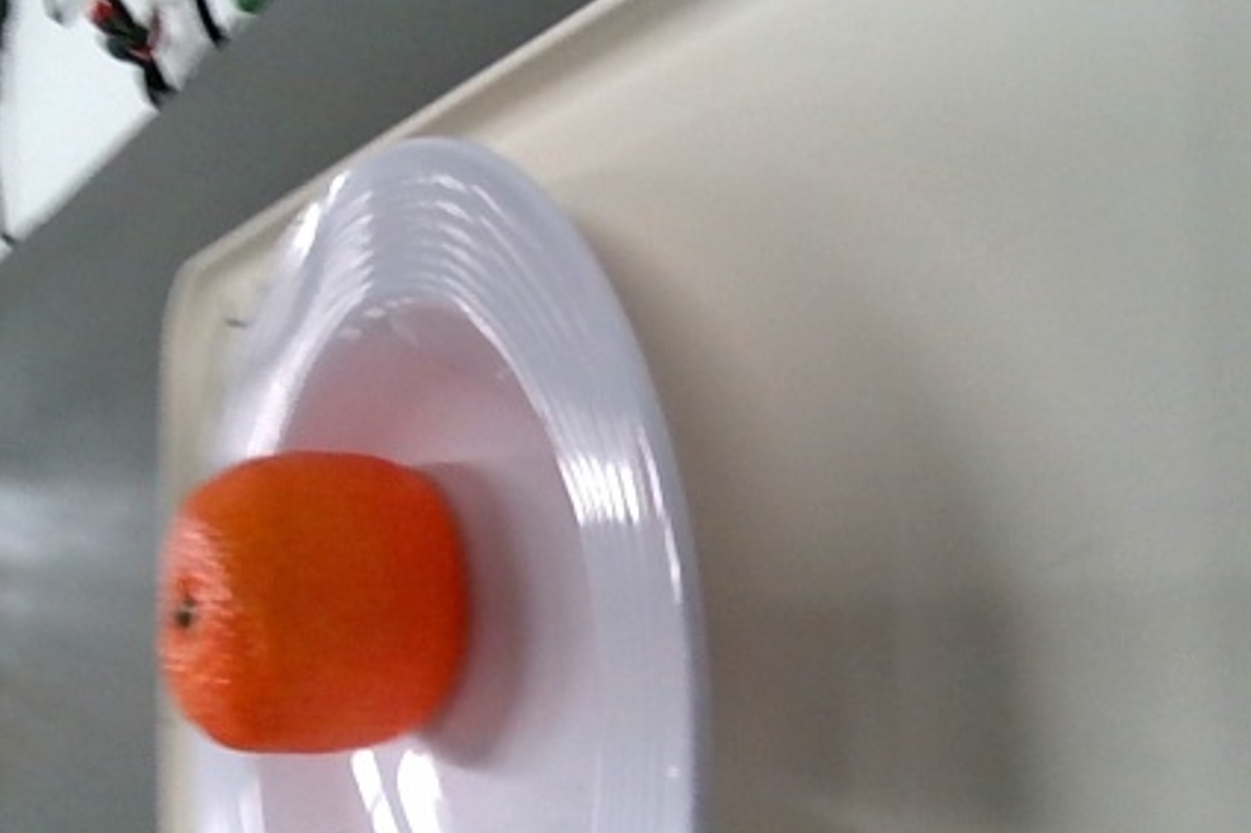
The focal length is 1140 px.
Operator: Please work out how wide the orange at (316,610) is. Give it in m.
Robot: Something like 0.064 m.
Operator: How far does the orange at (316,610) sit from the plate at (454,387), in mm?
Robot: Close to 56 mm.
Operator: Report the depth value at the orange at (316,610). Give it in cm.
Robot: That's 22.3 cm.
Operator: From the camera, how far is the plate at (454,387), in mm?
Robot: 243 mm.
